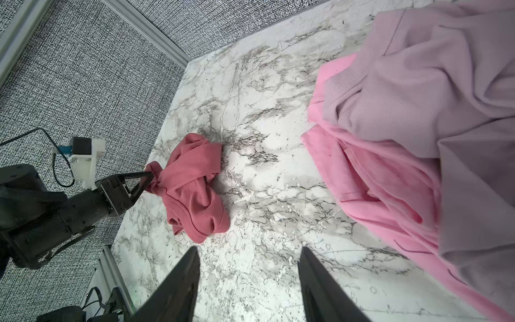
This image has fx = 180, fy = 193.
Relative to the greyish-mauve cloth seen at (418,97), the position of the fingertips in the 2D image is lower.
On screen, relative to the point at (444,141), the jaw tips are lower.
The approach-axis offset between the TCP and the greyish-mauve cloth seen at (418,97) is 85 millimeters.
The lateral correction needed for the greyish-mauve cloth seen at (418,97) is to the right.
